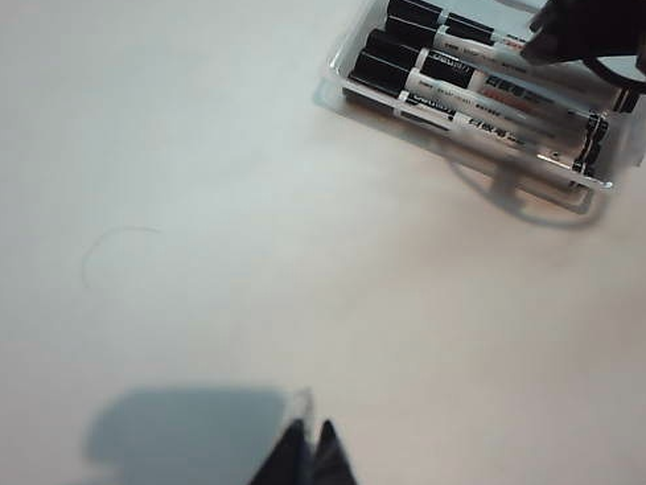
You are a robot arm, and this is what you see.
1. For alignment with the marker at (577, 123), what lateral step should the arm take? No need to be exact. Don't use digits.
Right by twelve centimetres
